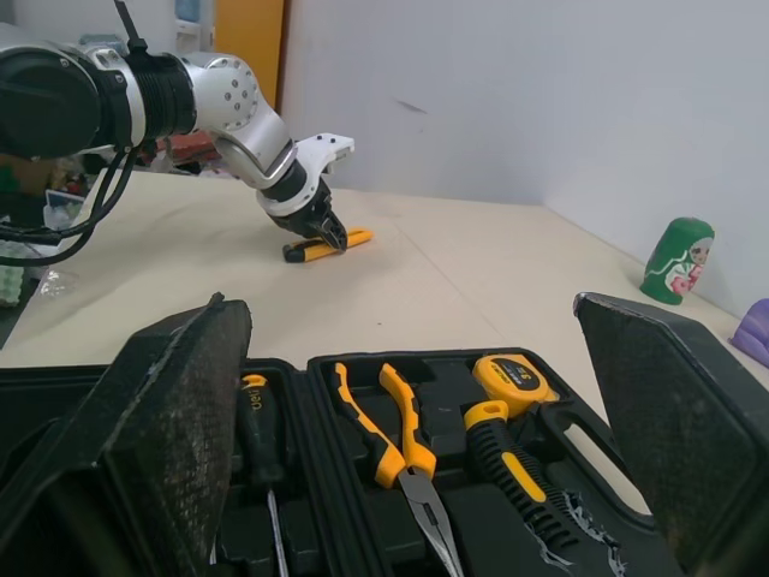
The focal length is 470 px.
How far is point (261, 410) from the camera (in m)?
0.264
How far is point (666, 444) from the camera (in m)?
0.069
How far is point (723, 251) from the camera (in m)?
0.611
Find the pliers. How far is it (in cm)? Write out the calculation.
Location: (410, 468)
Edges: (376, 481), (433, 453)
Apparent size = √((433 − 376)² + (481 − 453)²) = 64 px
Physical size ≈ 3.5 cm
Distance = focal length × physical size / apparent size = 470 × 3.5 / 64 = 25.7 cm
